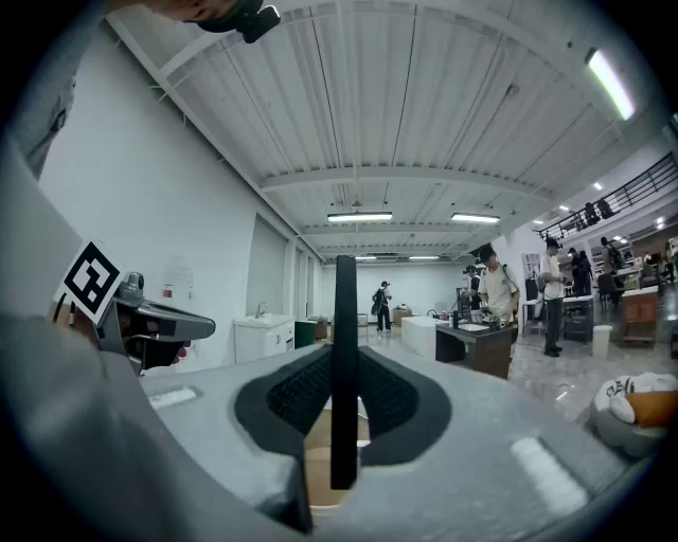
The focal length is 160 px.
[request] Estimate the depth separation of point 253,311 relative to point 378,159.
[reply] 0.51 m
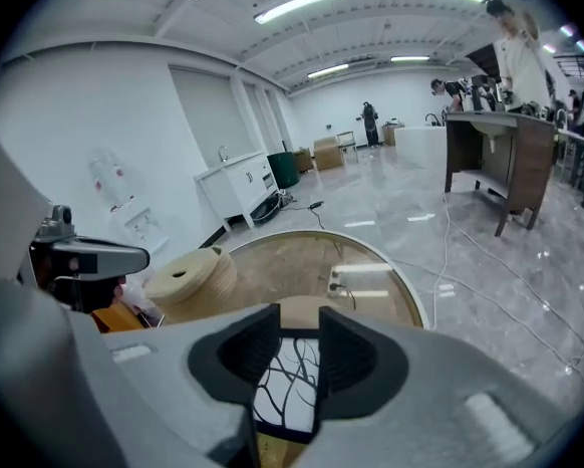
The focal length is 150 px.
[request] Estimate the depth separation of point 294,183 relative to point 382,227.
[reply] 1.87 m
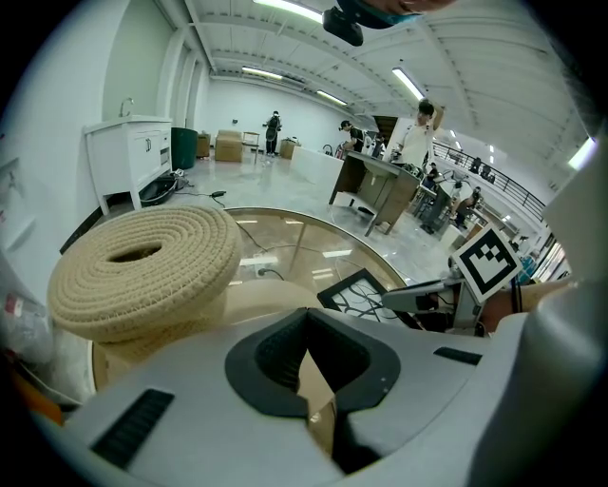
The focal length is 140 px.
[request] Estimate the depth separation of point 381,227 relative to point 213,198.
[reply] 0.57 m
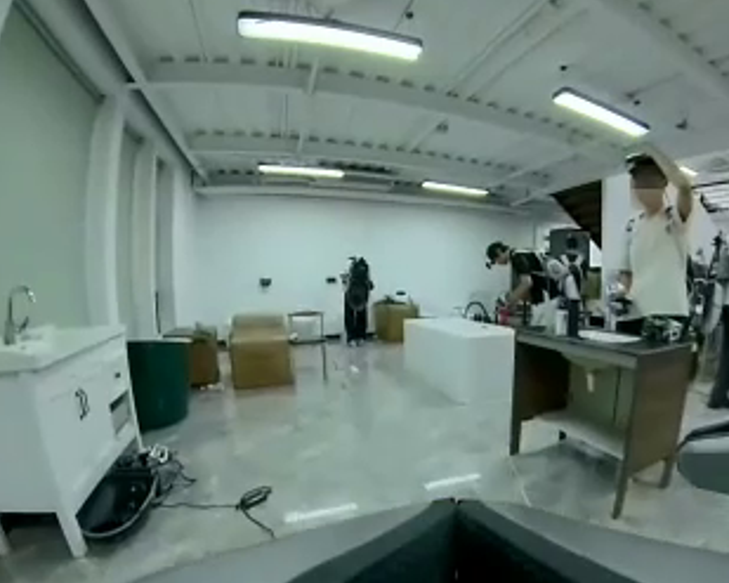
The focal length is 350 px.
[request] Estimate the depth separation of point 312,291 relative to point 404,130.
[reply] 1.17 m
